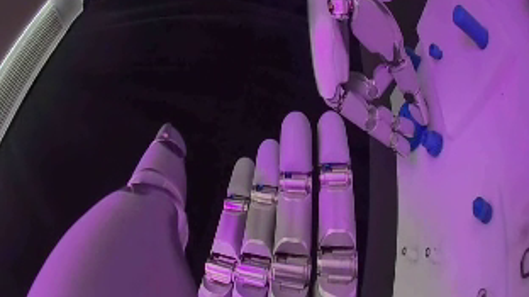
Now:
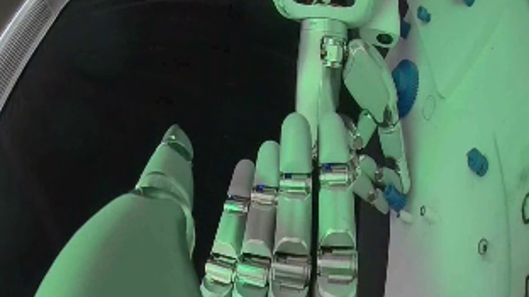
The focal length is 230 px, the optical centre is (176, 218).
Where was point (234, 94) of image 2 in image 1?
[243, 115]
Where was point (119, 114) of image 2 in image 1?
[128, 131]
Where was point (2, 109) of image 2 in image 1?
[12, 119]
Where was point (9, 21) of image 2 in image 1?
[20, 32]
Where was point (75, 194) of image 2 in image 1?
[83, 209]
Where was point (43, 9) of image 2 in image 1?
[54, 21]
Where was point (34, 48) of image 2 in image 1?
[45, 60]
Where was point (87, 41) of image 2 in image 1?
[97, 56]
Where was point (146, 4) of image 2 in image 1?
[156, 20]
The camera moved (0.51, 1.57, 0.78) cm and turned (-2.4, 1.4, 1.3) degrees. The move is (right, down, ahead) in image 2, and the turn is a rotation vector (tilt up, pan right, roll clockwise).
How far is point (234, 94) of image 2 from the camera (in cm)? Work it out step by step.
Match in image 1: (243, 115)
Lens distortion: too large to triangulate
Depth ~ 65.6 cm
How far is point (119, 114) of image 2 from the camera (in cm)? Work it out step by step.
Match in image 1: (128, 131)
Lens distortion: too large to triangulate
Depth ~ 74.6 cm
